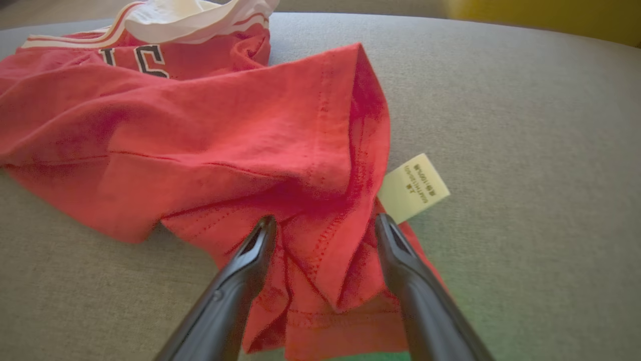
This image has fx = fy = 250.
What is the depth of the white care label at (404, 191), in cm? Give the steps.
Real size ≈ 3.0 cm
Endpoints: (383, 205), (437, 172)
Size in pixels = √((437 − 383)² + (205 − 172)²) = 63 px
Depth = focal length × real size ÷ size in pixels = 250 × 3.0 ÷ 63 = 11.9 cm
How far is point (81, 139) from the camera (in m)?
0.109
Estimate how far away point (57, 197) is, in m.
0.125
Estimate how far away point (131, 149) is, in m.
0.103
